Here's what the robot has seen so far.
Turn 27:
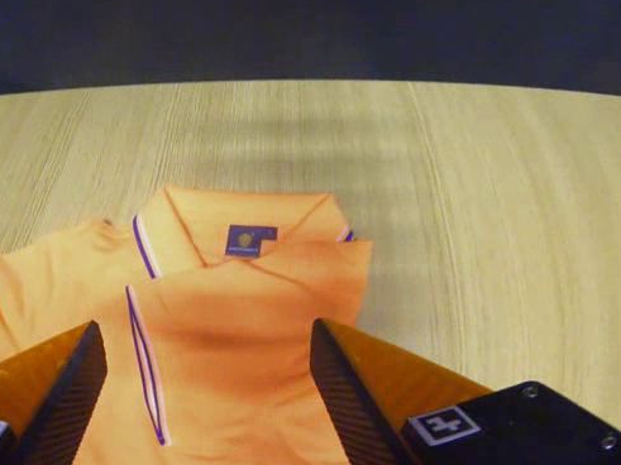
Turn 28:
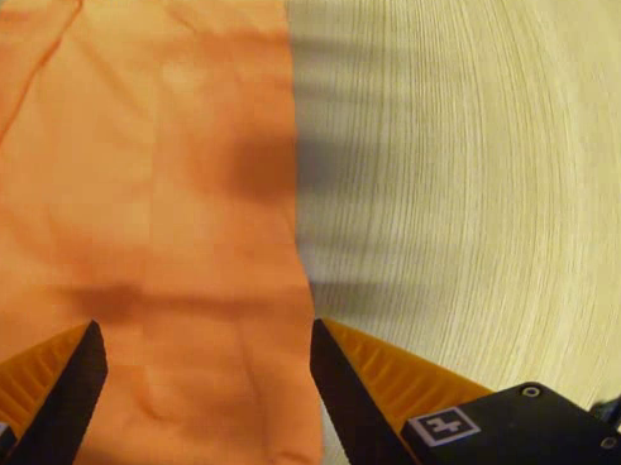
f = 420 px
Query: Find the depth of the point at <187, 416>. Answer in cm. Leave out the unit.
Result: 18.7
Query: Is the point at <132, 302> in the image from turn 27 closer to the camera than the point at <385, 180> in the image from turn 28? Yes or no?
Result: no
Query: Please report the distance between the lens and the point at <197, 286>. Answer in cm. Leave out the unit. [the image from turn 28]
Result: 19.7
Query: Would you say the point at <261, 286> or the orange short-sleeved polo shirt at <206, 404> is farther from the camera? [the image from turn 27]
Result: point at <261, 286>
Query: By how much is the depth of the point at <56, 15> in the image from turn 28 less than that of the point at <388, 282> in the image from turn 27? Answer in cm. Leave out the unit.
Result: 12.4
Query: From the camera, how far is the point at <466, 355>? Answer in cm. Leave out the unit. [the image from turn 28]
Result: 21.7
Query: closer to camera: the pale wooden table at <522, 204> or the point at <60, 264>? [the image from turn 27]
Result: point at <60, 264>
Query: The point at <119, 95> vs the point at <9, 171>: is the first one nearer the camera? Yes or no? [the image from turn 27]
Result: no
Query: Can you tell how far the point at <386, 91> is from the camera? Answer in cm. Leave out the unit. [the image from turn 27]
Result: 43.0
